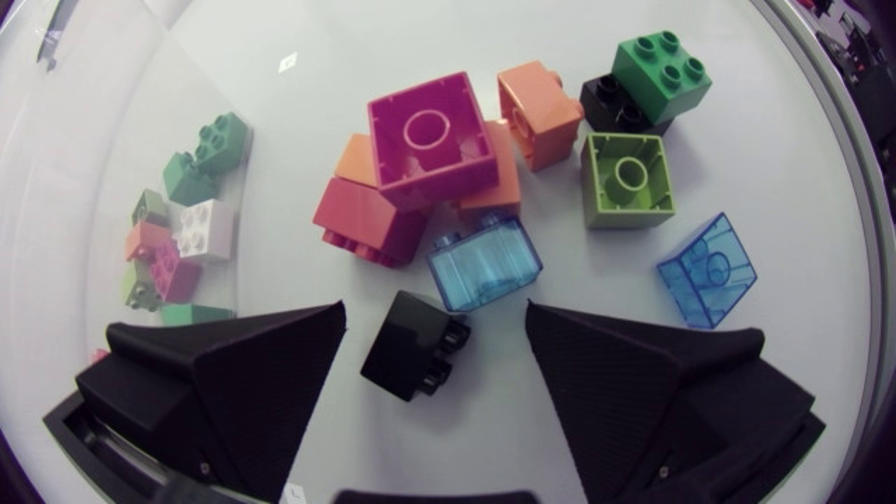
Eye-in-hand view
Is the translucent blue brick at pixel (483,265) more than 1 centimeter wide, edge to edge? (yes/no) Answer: Yes
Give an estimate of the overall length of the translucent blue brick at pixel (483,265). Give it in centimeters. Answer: Approx. 3.2 centimeters
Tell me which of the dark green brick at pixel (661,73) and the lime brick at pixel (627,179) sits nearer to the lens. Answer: The dark green brick
